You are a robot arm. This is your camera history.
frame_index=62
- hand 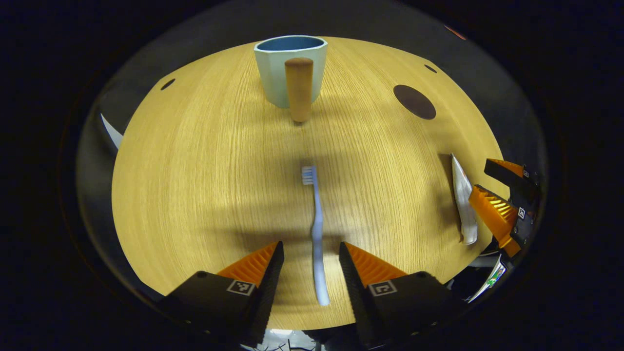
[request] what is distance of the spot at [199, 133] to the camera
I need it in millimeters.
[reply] 235 millimeters
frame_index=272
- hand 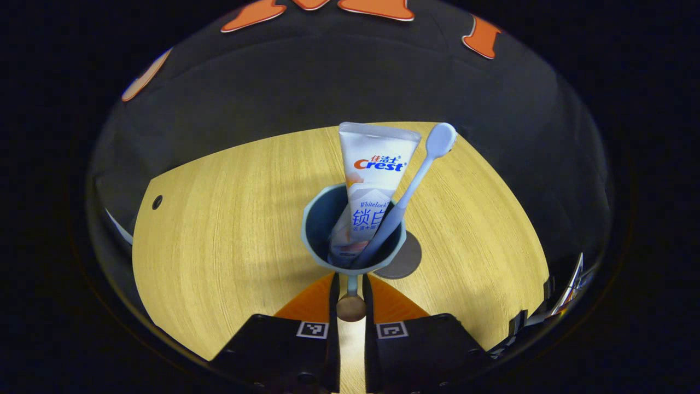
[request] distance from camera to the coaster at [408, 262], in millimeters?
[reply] 225 millimeters
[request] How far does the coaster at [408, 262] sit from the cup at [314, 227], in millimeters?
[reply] 159 millimeters
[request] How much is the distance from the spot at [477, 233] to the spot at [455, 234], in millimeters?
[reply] 53 millimeters
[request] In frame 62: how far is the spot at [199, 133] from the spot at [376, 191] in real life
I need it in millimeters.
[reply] 340 millimeters
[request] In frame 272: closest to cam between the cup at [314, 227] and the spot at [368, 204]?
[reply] the spot at [368, 204]
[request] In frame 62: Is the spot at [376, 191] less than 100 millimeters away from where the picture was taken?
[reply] no
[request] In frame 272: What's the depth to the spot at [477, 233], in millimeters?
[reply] 254 millimeters
